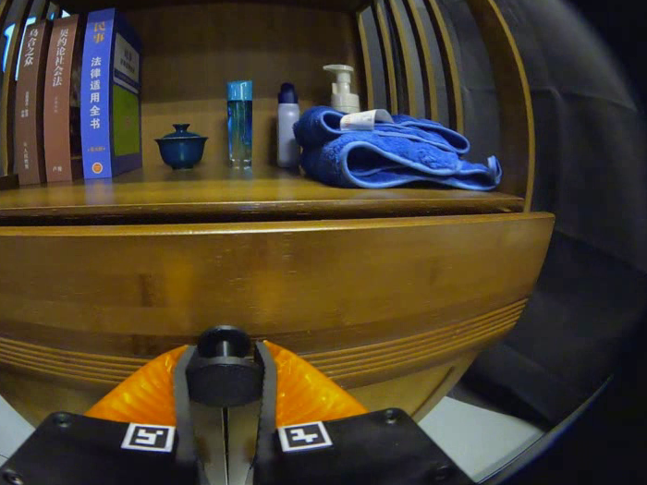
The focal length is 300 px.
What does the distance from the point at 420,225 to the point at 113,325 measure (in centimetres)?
16.2

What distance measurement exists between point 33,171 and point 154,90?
0.271 metres

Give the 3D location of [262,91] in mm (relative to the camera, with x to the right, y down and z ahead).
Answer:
(-90, -299, 458)

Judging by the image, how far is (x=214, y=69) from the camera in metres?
0.415

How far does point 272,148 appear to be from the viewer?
49.5 centimetres

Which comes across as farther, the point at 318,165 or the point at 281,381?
the point at 318,165

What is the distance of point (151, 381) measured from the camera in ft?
0.288

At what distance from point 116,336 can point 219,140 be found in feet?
1.421

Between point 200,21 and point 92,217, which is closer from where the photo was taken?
point 92,217

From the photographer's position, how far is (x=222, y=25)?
0.383 meters

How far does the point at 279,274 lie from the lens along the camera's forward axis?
133mm

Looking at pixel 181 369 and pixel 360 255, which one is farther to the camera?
pixel 360 255

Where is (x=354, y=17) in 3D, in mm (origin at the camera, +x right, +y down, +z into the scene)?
(113, -504, 447)

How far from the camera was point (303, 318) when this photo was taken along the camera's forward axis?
0.146m

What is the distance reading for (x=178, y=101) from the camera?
41.3 cm

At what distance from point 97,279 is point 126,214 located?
0.040 m

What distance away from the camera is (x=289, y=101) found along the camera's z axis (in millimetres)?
402
